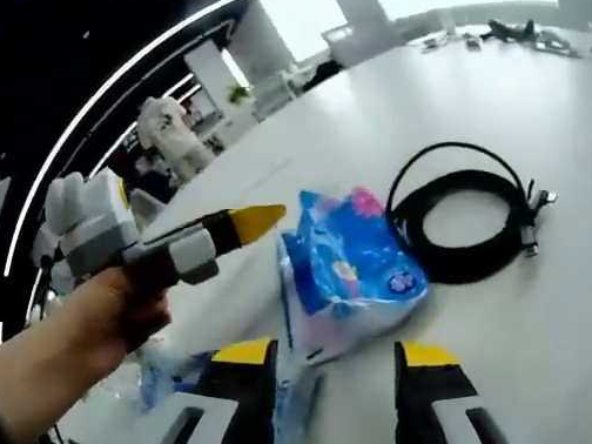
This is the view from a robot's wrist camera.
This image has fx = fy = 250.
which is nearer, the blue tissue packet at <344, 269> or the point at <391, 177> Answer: The blue tissue packet at <344, 269>
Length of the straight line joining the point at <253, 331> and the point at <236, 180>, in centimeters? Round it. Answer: Roughly 40 centimeters
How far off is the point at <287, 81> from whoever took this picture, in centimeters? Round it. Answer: Roughly 286 centimeters
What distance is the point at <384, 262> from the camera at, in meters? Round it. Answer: Roughly 0.15 meters
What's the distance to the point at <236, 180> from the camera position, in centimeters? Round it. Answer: Roughly 54 centimeters
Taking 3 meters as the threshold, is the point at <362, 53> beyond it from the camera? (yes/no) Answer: No
